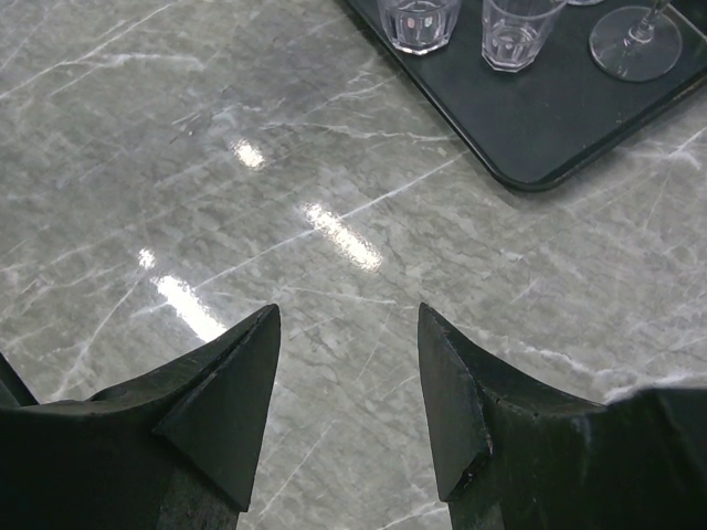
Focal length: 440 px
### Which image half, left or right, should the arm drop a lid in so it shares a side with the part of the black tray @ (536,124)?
right

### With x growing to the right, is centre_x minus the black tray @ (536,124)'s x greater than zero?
no

